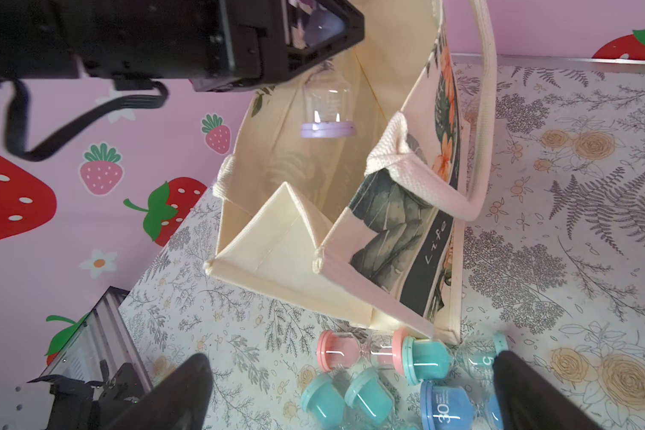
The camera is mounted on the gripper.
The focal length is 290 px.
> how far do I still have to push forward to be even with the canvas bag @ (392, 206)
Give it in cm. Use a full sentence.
The remaining forward travel before the fingers are even with the canvas bag @ (392, 206) is 9.5 cm.
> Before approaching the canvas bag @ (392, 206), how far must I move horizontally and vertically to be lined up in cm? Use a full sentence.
Lining up the fingers on the canvas bag @ (392, 206) means moving them 2.5 cm right and 1.1 cm up.
